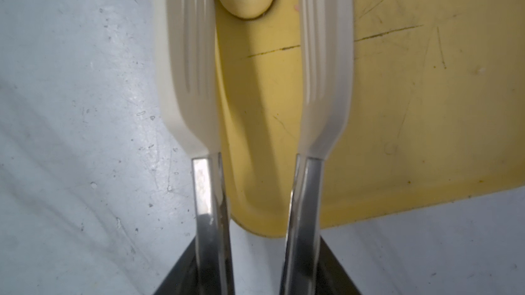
Calculate the tool-frame translation, excluding approach, that aligns the gripper with the yellow tray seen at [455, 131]. Answer in m. Right by 0.129 m, up by 0.021 m.
Robot self-check: advance 0.1 m in gripper direction; still short of the yellow tray? No.
